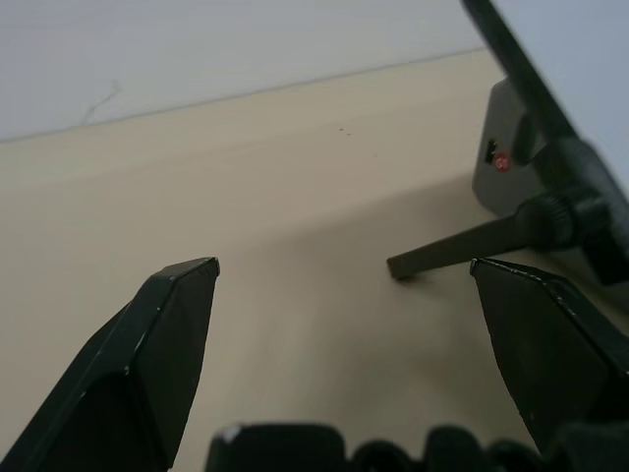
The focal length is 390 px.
[INFO] the surface at (618, 226) depth: 9 cm
[INFO] the surface at (607, 385) depth value: 6 cm
[INFO] the surface at (512, 284) camera distance: 8 cm
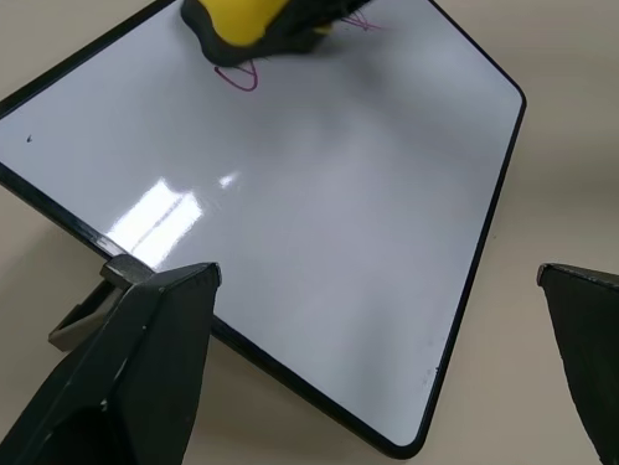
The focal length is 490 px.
[INFO] the surface at (82, 372) depth: 6 cm
[INFO] the surface at (495, 180) depth value: 30 cm
[INFO] the surface at (596, 391) camera distance: 8 cm
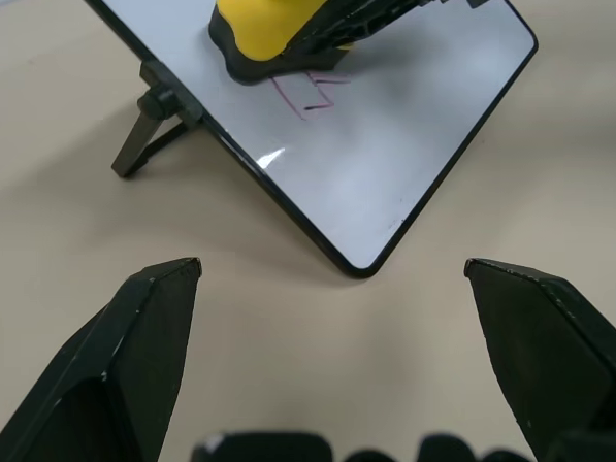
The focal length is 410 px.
[INFO] the surface at (525, 85) depth: 32 cm
[INFO] the surface at (96, 319) depth value: 7 cm
[INFO] the surface at (361, 140) camera distance: 23 cm
